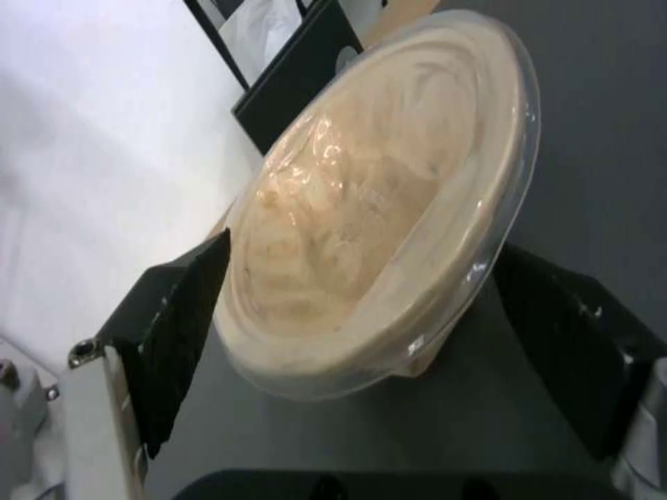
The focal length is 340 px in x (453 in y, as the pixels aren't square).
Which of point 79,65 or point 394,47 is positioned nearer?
point 394,47

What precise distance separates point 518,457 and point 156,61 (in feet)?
2.14

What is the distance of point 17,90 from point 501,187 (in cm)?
70.8

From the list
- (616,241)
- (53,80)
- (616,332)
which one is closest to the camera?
(616,332)

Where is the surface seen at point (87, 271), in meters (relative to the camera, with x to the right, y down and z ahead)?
(-0.437, 0.025, 0.596)

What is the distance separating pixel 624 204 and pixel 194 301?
15.9 centimetres

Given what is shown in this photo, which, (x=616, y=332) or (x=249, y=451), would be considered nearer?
(x=616, y=332)

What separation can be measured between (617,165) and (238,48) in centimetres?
48.9

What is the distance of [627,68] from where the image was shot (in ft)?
0.54

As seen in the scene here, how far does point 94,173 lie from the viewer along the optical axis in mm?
571

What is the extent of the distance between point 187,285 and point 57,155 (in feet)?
2.06

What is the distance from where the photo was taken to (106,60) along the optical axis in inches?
21.45

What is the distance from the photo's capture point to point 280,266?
0.643 ft

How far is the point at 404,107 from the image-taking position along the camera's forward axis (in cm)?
18.4

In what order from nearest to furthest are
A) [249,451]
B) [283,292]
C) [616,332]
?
[616,332]
[283,292]
[249,451]

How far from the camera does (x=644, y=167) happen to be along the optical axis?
13.3 cm

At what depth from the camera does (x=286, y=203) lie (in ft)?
0.77

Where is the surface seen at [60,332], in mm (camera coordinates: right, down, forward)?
(-492, 108, 602)

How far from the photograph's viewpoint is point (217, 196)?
2.106ft

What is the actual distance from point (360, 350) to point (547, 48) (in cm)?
21.9

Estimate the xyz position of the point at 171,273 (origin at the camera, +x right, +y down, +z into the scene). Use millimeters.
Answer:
(-45, 4, 93)

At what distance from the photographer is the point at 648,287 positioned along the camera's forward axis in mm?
111
